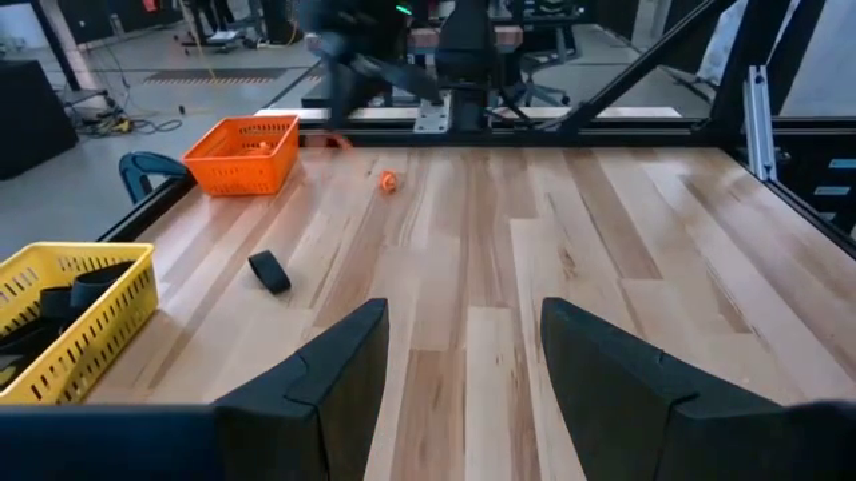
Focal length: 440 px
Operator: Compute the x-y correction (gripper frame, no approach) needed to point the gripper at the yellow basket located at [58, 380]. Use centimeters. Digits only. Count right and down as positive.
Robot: (-25.1, 12.2)
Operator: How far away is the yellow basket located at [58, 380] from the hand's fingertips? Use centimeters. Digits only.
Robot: 30.9
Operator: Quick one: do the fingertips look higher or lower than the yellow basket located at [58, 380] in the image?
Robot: higher
